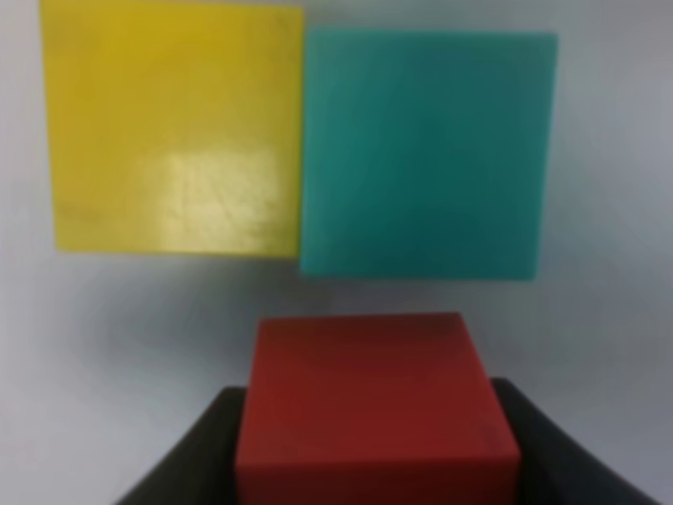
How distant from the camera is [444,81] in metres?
0.09

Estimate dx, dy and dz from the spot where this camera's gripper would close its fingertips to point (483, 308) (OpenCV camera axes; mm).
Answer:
(32, -18, 35)

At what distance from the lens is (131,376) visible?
6.20 inches

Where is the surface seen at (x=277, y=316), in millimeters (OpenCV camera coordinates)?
(-14, 15, 154)

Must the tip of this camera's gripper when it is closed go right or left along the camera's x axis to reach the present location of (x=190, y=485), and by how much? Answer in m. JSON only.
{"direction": "left", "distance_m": 0.023}

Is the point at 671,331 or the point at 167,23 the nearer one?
the point at 167,23

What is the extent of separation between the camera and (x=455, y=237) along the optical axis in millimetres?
98

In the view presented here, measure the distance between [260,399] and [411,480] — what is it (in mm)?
27

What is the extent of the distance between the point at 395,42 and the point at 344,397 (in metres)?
0.06

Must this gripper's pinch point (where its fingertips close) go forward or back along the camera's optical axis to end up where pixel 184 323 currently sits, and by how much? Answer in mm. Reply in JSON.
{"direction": "forward", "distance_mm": 35}

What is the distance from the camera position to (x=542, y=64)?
3.69 inches

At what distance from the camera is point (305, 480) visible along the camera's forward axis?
3.58 inches

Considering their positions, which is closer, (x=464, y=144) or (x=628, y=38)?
(x=464, y=144)

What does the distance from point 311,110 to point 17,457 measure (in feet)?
0.41

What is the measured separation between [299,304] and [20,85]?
0.263 feet

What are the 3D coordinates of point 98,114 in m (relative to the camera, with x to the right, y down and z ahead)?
(-0.036, -0.022, 0.098)

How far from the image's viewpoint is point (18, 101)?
0.471 ft

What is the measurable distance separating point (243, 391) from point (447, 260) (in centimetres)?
4.3

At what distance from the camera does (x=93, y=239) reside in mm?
101

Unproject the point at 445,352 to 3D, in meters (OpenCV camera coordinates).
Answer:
(0.020, 0.017, 0.111)

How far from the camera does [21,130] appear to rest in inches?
5.69

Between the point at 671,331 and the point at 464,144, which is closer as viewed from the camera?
the point at 464,144

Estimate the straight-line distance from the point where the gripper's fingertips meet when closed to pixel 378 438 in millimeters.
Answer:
27

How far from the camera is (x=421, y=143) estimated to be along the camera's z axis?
96mm

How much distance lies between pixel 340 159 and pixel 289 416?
1.58 inches
